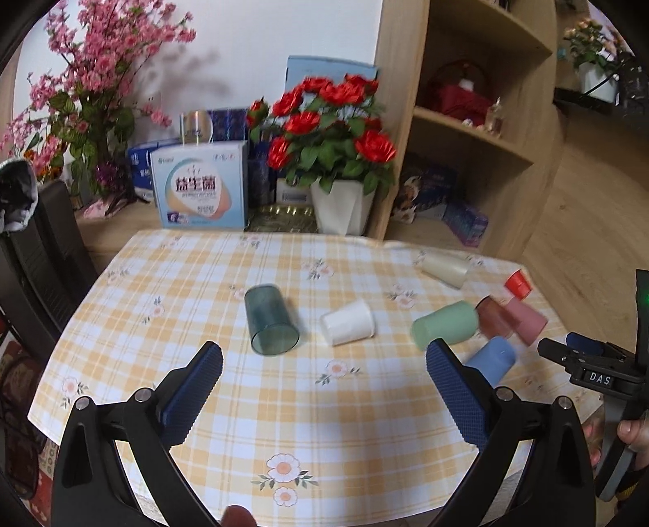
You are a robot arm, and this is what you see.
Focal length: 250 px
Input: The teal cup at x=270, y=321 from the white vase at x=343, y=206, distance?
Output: 345 mm
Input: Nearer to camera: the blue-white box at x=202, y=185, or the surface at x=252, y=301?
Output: The surface at x=252, y=301
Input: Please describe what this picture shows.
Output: A black two-fingered gripper is positioned over a table with a yellow checked covering and scattered colored cups, with flowers, boxes and wooden shelves in the background.
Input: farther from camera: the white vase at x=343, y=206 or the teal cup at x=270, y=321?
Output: The white vase
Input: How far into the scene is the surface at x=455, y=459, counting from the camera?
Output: 228 mm
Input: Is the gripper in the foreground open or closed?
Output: It is open.
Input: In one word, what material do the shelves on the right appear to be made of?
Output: Wood
